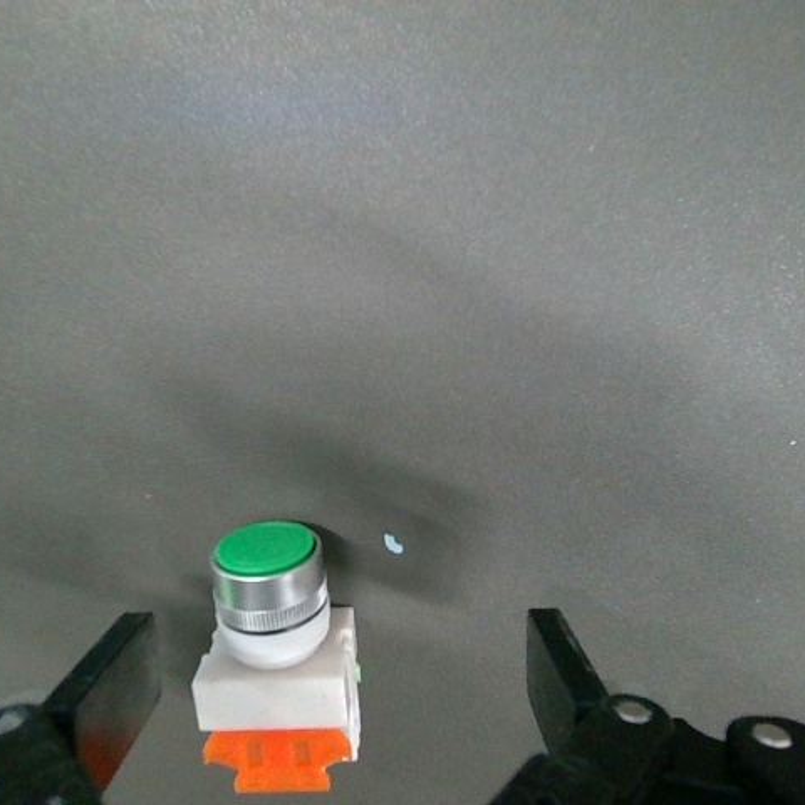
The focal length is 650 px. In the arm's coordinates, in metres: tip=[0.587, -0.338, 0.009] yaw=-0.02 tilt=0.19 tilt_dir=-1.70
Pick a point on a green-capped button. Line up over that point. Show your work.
Green-capped button: at (264, 549)
Where the gripper would land: (345, 655)
Offset right in the picture ≈ -0.019 m
Offset up in the picture ≈ 0.030 m
Picture right, in the arm's axes = (cos(yaw), sin(yaw)) = (cos(-0.02), sin(-0.02)) = (1.000, -0.020)
Picture up, in the arm's axes = (-sin(yaw), cos(yaw)) = (0.020, 1.000)
Move = offset right × picture right + offset up × picture up = -0.019 × (1.000, -0.020) + 0.030 × (0.020, 1.000) = (-0.018, 0.030) m
Goal = tip + move = (0.587, -0.338) + (-0.018, 0.030) = (0.569, -0.308) m
Distance to move = √((-0.018)² + 0.030²) = 0.035 m
Already lined up (within 0.02 m)? 0.035 ≥ 0.02, so no
